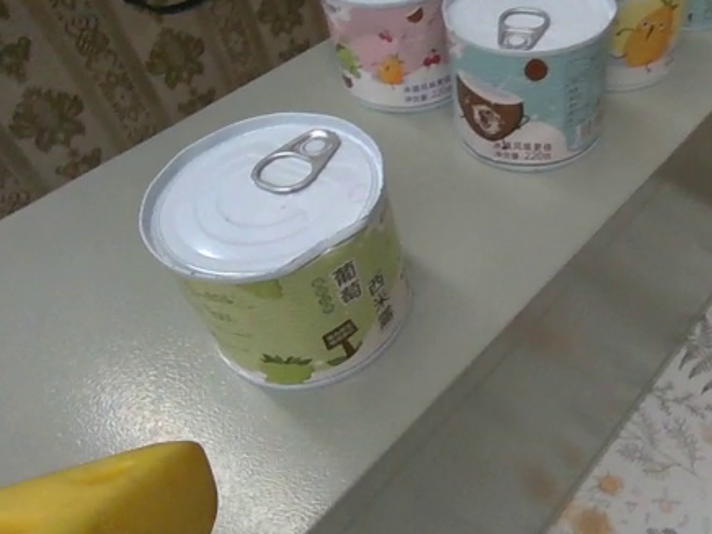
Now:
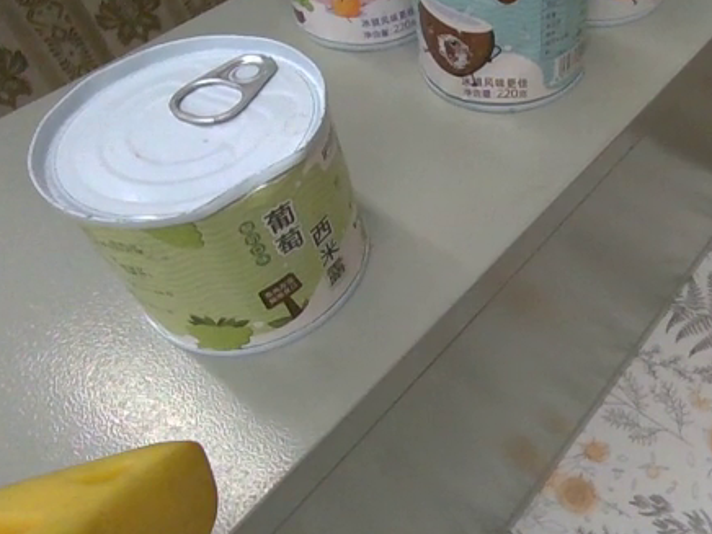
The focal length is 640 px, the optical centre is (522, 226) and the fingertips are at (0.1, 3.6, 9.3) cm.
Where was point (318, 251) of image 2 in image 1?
[372, 300]
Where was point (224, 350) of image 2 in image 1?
[288, 384]
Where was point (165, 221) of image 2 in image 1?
[255, 277]
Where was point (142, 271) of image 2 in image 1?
[229, 317]
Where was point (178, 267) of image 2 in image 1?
[260, 314]
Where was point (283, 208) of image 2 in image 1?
[347, 265]
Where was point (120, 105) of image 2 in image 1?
[210, 174]
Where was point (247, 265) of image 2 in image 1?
[315, 313]
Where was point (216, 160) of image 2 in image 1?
[293, 225]
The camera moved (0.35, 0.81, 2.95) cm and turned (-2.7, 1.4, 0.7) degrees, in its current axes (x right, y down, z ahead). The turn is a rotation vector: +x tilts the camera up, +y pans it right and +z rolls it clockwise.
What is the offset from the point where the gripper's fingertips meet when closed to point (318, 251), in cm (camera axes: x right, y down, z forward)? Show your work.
Match in image 1: (372, 300)
Lens distortion: small
With the camera's turn undone = (372, 300) rotated by (2.7, -1.4, -0.7) degrees = (357, 272)
Parallax in x = 357 - 318 = 39 px
Pixels from centre = 357 - 522 = -165 px
Depth = (focal length * move right - pixels from centre * move ahead) / parallax = (640 * 0.35 - (-165) * 2.95) / 39 = (224 - (-486.75)) / 39 = 710.75 / 39 = 18.2 cm
Right of the camera = (x - centre x) * depth / focal length = (318 - 522) * 18.2 / 640 = -5.8 cm
Down from the camera = (y - centre y) * depth / focal length = (251 - 226) * 18.2 / 640 = 0.7 cm
From the fingertips = (right, down, depth) - fingertips = (-5.8, 0.7, 18.2) - (0.1, 3.6, 9.3) = (-5.9, -2.9, 8.9) cm
If I closed now, would that point be between the fingertips? no
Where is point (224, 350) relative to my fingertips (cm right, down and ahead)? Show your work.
Match in image 1: (288, 384)
Lens distortion: small
With the camera's turn undone = (288, 384) rotated by (2.7, -1.4, -0.7) degrees = (274, 357)
Parallax in x = 274 - 224 = 50 px
Pixels from centre = 274 - 522 = -248 px
Depth = (focal length * move right - pixels from centre * move ahead) / parallax = (640 * 0.35 - (-248) * 2.95) / 50 = (224 - (-731.6)) / 50 = 955.6 / 50 = 19.1 cm
Right of the camera = (x - centre x) * depth / focal length = (224 - 522) * 19.1 / 640 = -8.9 cm
Down from the camera = (y - centre y) * depth / focal length = (350 - 226) * 19.1 / 640 = 3.7 cm
From the fingertips = (right, down, depth) - fingertips = (-8.9, 3.7, 19.1) - (0.1, 3.6, 9.3) = (-9.0, 0.1, 9.8) cm
If I closed now, would that point be between the fingertips? no
